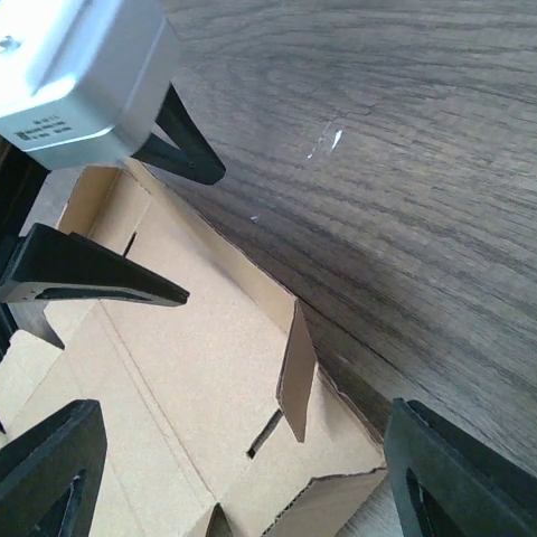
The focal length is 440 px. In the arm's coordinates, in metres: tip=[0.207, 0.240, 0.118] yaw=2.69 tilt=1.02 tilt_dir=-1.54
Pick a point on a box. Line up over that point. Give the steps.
Box: pixel (226, 424)
Spot straight below the gripper: (407, 442)
Offset right in the picture ≈ -0.093 m
Offset up in the picture ≈ 0.011 m
Picture right, in the arm's axes = (cos(yaw), sin(yaw)) = (cos(2.69), sin(2.69)) = (-0.900, 0.436)
Picture up, in the arm's axes = (-sin(yaw), cos(yaw)) = (-0.436, -0.900)
Move = offset right * picture right + offset up * picture up = -0.093 * (-0.900, 0.436) + 0.011 * (-0.436, -0.900) = (0.079, -0.050) m
Goal = tip + move = (0.207, 0.240) + (0.079, -0.050) = (0.286, 0.190) m
Length of the move = sqrt(0.079^2 + (-0.050)^2) = 0.093 m
Already lined up (within 0.02 m)? 0.093 >= 0.02, so no
